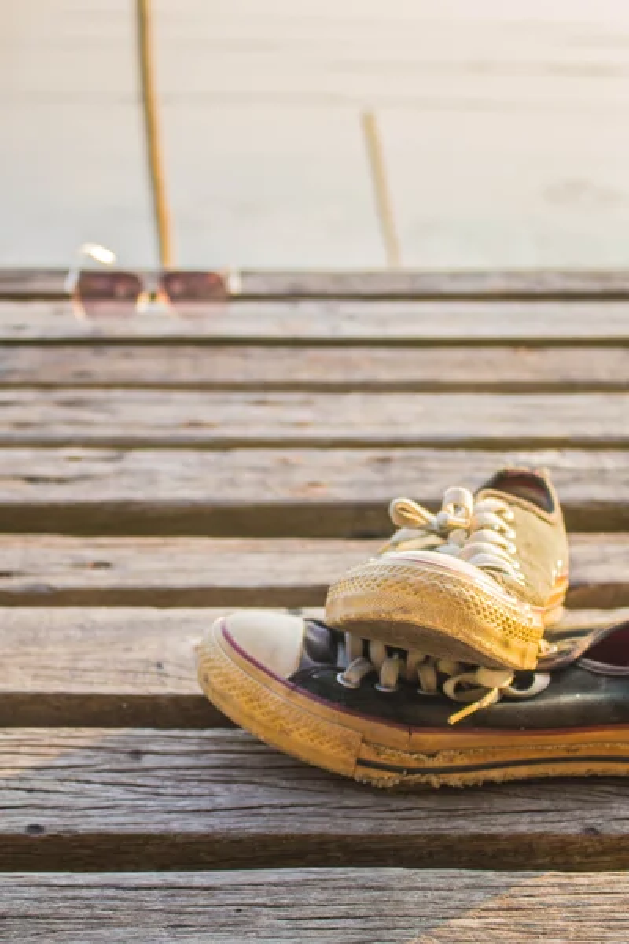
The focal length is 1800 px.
[request] Length of the sunglasses (centimetres)?
[reply] 16.2 cm
[request] Would you say the yellow canvas sneaker seen at (x=464, y=576) is wider than 6 cm? Reply YES or NO.
[reply] YES
[request] Could you work out the distance between the white rubber toe cap seen at (x=268, y=639) and the rubber sole seen at (x=439, y=611) (centimetres)?
[reply] 12.6 cm
[request] How distant is the sunglasses seen at (x=140, y=287) from the yellow canvas sneaker seen at (x=464, y=576) (centimetres)?
[reply] 93.3 cm
[request] What would a ruler say the sunglasses lens seen at (x=107, y=293) is, lengthwise (centimetres)?
[reply] 5.8 cm
[request] From the camera, how far is the sunglasses (centimetres)?
[reply] 170.9 cm
